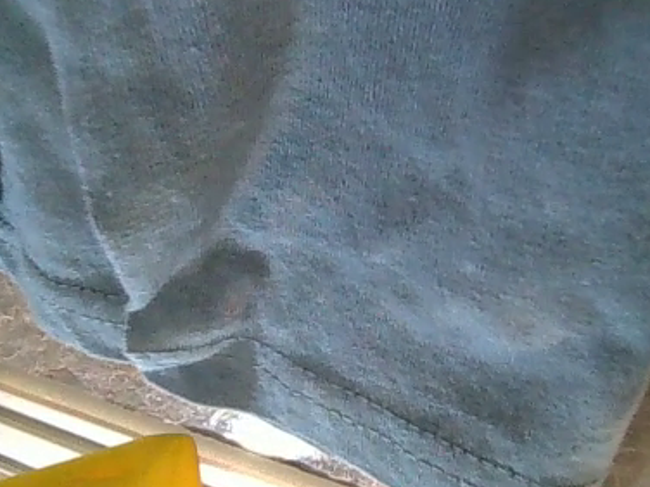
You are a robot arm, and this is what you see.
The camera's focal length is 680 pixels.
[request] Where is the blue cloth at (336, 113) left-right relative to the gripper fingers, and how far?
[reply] Left: 1.2 centimeters.
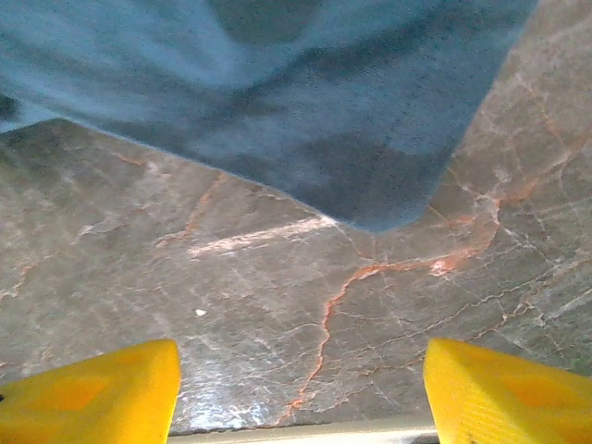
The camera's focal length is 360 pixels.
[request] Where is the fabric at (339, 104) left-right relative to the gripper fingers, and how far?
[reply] Right: 1.1 centimeters.
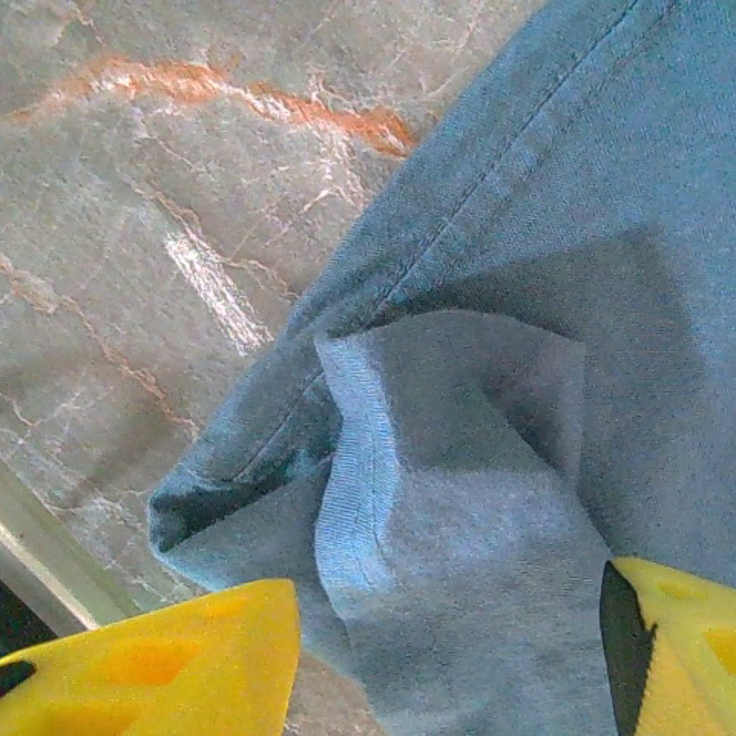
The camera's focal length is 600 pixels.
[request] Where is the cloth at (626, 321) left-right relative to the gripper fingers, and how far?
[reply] Right: 3.8 centimeters.
